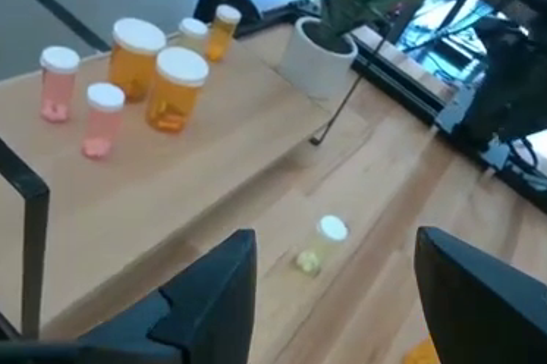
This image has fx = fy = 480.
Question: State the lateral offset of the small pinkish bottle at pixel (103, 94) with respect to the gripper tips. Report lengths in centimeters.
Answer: left: 15.0

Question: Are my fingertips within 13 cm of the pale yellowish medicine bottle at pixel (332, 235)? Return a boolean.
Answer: false

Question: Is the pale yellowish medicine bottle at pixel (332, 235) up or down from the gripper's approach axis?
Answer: down

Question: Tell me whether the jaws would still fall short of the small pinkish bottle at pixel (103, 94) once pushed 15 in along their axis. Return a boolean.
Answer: false

